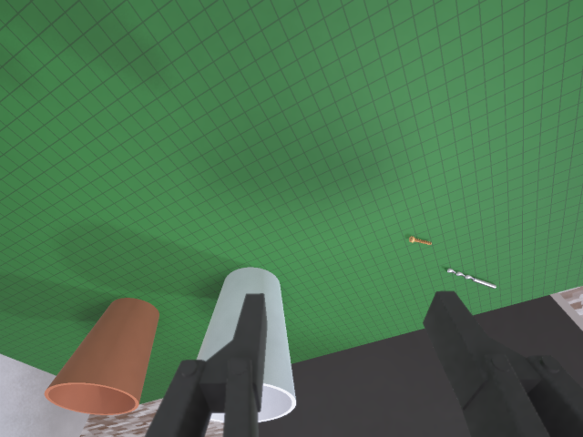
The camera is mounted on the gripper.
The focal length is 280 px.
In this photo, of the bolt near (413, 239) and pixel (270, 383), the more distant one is the bolt near (413, 239).
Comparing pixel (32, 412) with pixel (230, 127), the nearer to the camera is pixel (230, 127).
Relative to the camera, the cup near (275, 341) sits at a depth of 8.7 inches.
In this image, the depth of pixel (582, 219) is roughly 10.0 inches.
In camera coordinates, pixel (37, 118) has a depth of 7.3 inches.
